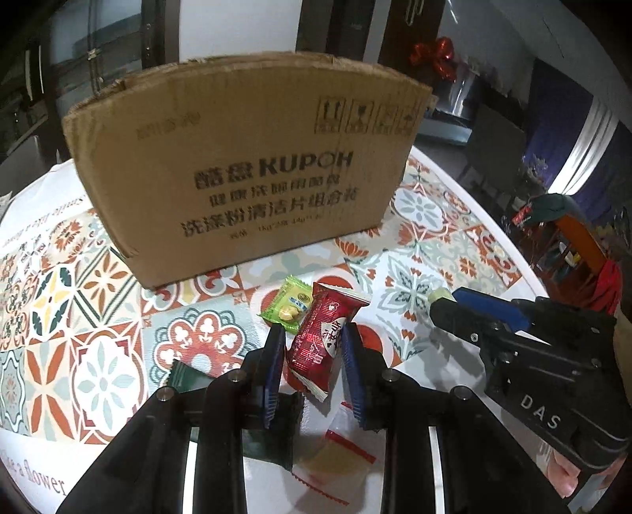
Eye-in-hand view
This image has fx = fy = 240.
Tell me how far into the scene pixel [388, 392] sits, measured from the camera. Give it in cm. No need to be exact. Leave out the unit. 7
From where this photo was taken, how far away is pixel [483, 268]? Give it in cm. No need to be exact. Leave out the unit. 24
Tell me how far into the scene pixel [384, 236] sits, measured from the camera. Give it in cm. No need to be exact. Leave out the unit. 24
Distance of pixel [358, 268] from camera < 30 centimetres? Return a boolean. true
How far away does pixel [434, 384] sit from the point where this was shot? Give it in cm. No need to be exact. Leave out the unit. 16
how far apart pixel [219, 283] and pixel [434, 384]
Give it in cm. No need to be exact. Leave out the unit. 19
